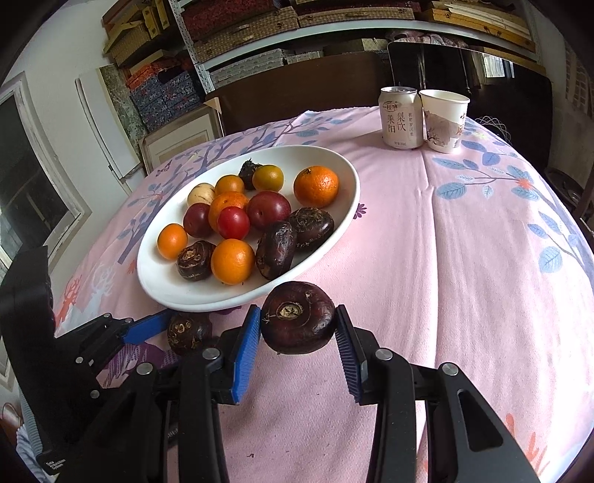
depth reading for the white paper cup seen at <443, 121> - 216 mm
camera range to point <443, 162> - 236 mm
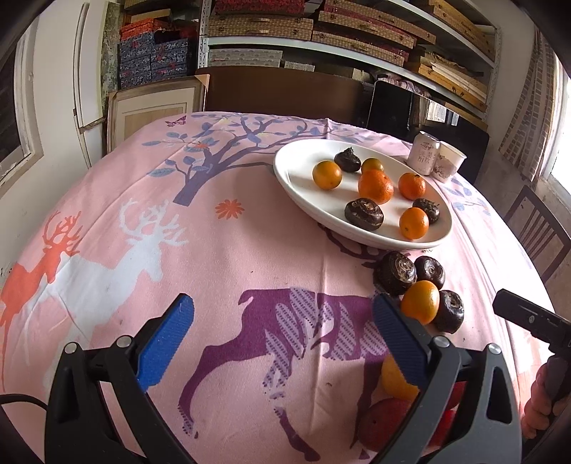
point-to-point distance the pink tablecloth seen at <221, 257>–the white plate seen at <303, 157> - 206 mm
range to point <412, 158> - 407 mm
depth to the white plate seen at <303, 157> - 316 mm
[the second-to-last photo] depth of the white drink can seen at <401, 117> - 247 mm
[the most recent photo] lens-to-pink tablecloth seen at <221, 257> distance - 188 mm
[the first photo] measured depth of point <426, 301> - 140 mm
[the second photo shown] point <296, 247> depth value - 207 mm
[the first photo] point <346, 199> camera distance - 199 mm
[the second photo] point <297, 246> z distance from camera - 208 mm
